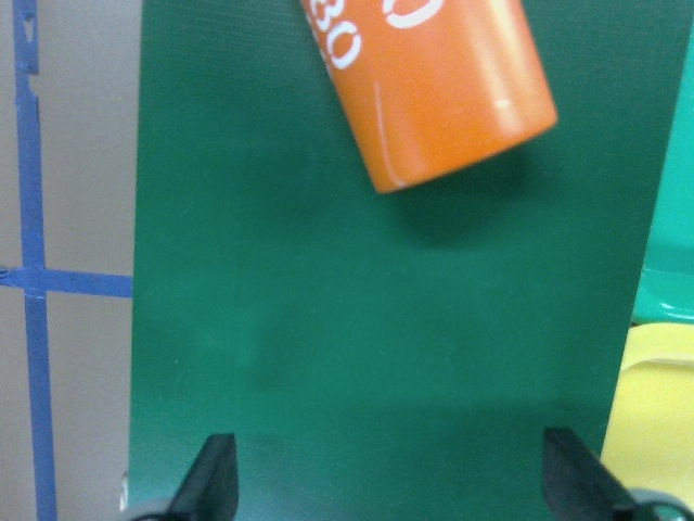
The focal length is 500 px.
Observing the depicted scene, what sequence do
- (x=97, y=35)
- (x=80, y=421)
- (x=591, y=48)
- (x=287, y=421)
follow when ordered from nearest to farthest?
1. (x=591, y=48)
2. (x=287, y=421)
3. (x=97, y=35)
4. (x=80, y=421)

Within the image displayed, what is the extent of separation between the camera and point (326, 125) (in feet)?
0.464

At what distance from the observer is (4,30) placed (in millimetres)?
205

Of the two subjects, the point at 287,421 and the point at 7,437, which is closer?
the point at 287,421

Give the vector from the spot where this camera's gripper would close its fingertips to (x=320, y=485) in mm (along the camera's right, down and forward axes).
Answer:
(-21, 15, 2)

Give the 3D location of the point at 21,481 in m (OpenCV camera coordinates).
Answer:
(-0.160, 0.108, 0.244)

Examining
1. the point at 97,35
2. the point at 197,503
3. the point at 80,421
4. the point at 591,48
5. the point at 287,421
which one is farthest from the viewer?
the point at 80,421

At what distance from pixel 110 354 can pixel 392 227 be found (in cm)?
15.6

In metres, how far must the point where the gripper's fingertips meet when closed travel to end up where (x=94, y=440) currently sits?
0.156

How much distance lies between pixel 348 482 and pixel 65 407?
152mm

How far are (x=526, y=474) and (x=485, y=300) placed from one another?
5.9 centimetres

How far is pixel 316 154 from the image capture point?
0.469ft

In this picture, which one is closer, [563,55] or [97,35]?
[563,55]

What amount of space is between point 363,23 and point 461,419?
116 millimetres

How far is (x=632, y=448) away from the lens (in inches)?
9.04

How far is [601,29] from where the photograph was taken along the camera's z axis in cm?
13.5

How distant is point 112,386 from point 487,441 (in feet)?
0.559

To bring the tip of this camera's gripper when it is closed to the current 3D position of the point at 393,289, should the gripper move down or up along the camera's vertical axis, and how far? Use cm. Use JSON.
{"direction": "up", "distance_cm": 4.9}

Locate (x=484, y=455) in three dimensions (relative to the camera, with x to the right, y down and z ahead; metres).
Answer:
(0.043, 0.061, 0.159)

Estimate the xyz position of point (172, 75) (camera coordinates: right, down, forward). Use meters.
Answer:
(-0.048, -0.051, 0.139)

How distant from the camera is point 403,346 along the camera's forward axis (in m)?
0.153

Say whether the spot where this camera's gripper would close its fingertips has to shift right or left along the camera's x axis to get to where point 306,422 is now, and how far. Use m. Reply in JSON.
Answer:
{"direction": "left", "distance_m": 0.025}

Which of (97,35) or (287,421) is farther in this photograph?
(97,35)

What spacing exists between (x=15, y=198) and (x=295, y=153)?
0.150 m

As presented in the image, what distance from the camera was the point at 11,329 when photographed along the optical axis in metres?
0.229

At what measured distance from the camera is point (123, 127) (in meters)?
0.211

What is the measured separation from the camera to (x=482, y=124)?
0.110 meters
